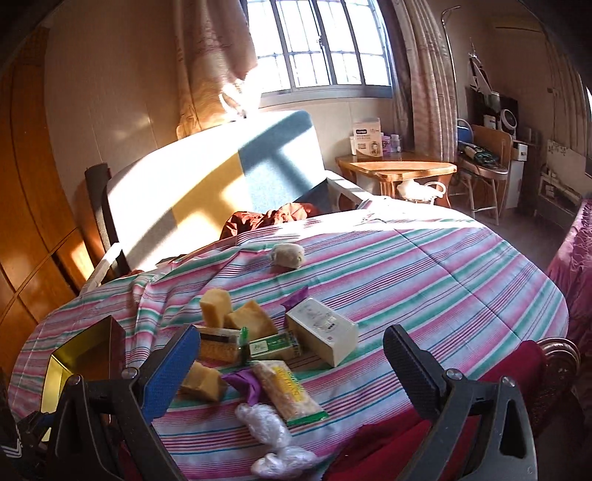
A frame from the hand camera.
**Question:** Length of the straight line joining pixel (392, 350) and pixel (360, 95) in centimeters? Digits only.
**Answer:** 160.6

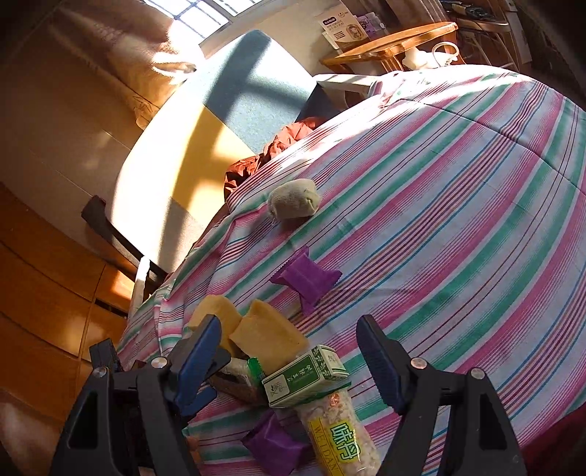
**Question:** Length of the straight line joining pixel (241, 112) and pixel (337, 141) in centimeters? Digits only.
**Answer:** 53.9

